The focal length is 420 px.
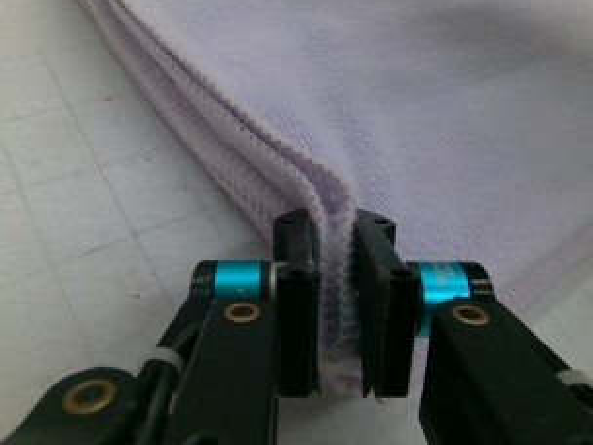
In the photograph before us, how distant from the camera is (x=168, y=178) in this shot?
0.393 feet

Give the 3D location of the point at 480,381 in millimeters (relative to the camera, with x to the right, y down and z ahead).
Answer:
(25, 21, 57)

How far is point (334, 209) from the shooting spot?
9.8 cm

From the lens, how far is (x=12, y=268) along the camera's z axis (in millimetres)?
95

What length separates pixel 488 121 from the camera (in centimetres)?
16.8

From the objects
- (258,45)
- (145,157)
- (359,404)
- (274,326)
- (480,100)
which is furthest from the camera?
(480,100)

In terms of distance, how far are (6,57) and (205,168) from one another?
0.073m

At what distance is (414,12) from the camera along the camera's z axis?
185 millimetres

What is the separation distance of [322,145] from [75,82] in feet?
0.258

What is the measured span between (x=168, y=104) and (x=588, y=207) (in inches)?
6.11

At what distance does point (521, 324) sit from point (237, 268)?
0.167 ft

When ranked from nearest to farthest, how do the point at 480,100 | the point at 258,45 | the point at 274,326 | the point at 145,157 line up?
1. the point at 274,326
2. the point at 145,157
3. the point at 258,45
4. the point at 480,100

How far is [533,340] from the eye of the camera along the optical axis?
0.227 ft

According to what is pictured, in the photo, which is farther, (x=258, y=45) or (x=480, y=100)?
(x=480, y=100)

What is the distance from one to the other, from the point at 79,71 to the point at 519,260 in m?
0.148

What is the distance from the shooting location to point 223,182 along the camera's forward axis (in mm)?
108

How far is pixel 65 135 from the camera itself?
0.118 meters

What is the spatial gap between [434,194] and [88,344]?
0.102 m

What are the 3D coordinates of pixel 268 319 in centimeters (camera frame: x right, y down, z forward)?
(-0.4, 1.5, 6.5)

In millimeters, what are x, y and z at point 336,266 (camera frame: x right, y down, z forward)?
(9, 10, 92)

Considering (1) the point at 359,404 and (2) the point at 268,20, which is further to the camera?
(2) the point at 268,20

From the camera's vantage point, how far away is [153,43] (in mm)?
111
